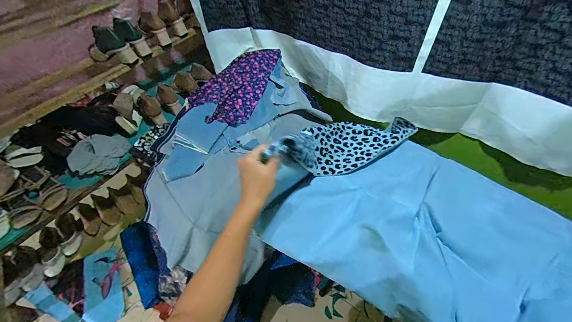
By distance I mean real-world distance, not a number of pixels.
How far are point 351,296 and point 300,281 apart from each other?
0.844 feet

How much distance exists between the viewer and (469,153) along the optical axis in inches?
39.48

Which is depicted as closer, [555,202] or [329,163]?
[329,163]

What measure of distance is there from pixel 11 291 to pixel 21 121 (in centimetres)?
77.2

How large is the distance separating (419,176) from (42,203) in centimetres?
128.5

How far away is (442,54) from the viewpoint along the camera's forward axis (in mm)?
785

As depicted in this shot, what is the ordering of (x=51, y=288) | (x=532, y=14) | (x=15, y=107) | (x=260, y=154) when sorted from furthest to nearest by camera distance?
(x=51, y=288) → (x=15, y=107) → (x=532, y=14) → (x=260, y=154)

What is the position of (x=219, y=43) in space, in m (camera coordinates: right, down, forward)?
(-0.326, -0.574, 1.171)

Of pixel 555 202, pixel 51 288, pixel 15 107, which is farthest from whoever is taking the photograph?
pixel 51 288

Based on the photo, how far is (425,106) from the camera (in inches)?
37.54

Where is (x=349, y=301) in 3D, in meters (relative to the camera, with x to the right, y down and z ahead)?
(0.308, 0.681, 1.164)

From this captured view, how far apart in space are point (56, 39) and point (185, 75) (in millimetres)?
493

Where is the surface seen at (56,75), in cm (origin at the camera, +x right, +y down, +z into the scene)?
(-96.8, -36.1, 101.6)

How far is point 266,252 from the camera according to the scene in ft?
2.951

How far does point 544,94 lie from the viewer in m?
0.726

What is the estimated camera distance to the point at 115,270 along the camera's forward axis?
1.329 meters

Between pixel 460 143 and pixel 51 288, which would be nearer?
pixel 460 143

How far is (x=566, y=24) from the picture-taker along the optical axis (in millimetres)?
612

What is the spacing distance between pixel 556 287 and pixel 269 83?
93.7 centimetres

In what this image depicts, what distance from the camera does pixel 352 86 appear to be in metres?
1.031

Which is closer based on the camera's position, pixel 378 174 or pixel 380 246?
pixel 380 246

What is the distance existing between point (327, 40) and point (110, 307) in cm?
165.1

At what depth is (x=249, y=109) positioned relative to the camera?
0.852m
